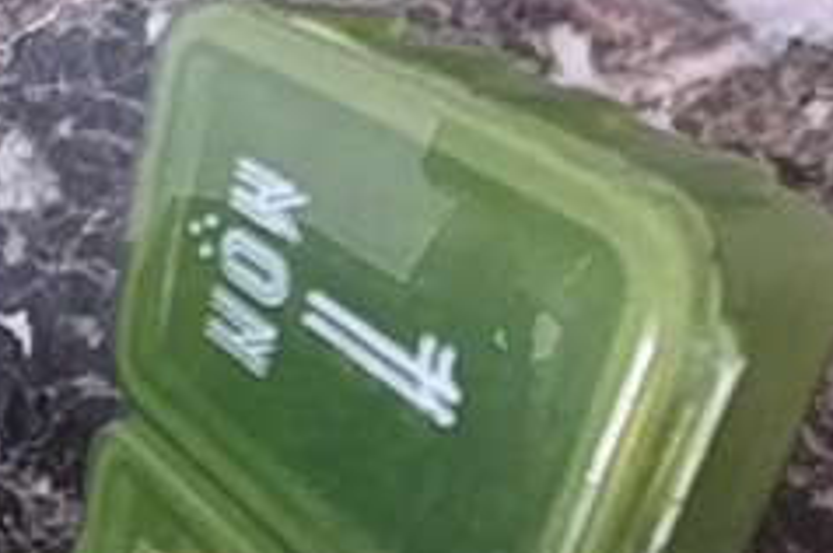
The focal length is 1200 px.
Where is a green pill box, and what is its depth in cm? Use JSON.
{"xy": [498, 337], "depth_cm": 6.0}
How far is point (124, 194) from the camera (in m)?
0.11
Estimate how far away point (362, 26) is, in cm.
7.1
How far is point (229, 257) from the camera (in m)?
0.07
